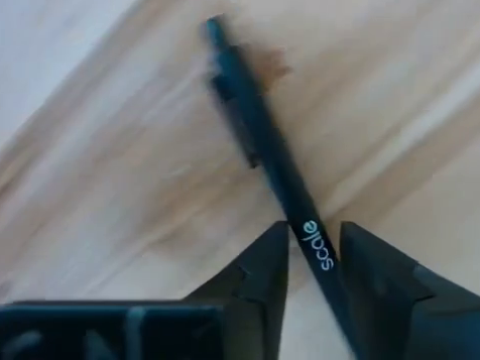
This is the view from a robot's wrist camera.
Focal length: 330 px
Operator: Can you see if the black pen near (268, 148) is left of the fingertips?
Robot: yep
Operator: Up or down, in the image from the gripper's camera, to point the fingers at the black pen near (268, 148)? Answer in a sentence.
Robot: Nudge it up.
